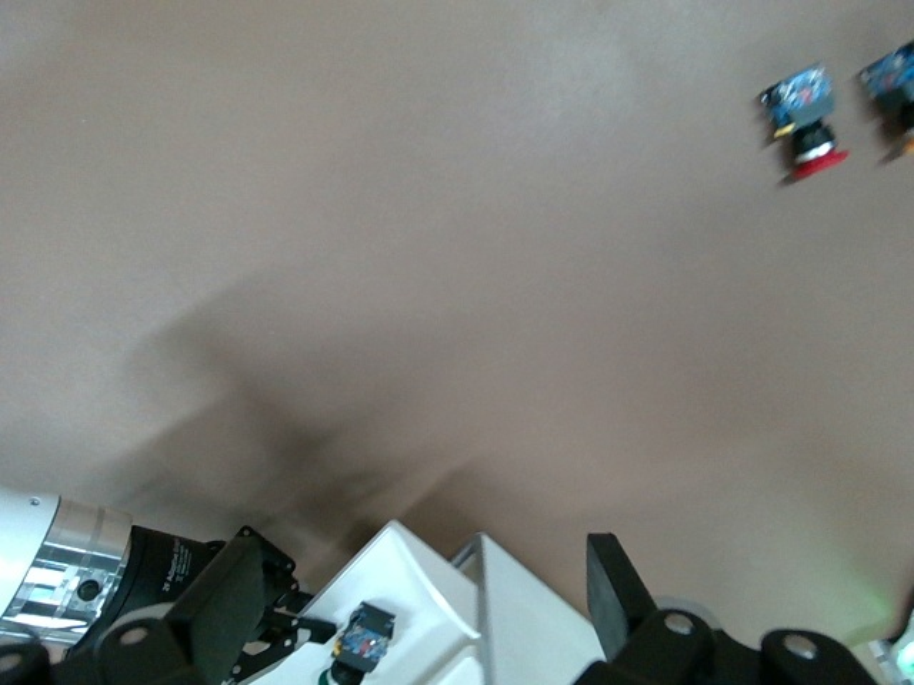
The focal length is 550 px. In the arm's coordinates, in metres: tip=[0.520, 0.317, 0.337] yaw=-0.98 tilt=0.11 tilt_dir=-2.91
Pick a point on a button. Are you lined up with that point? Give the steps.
Button: pixel (364, 635)
Where the gripper would land: (459, 328)
Offset right in the picture ≈ -0.075 m
Offset up in the picture ≈ -0.230 m
Picture right, in the arm's axes = (cos(yaw), sin(yaw)) = (cos(-0.98), sin(-0.98)) = (0.557, -0.830)
Picture up, in the arm's axes = (-sin(yaw), cos(yaw)) = (0.830, 0.557)
Move = offset right · picture right + offset up · picture up = -0.075 · (0.557, -0.830) + (-0.230) · (0.830, 0.557) = (-0.233, -0.066) m
New position = tip + move = (0.520, 0.317) + (-0.233, -0.066) = (0.287, 0.251) m
Distance to move = √((-0.233)² + (-0.066)²) = 0.242 m
Lined up (within 0.02 m)? 0.242 ≥ 0.02, so no
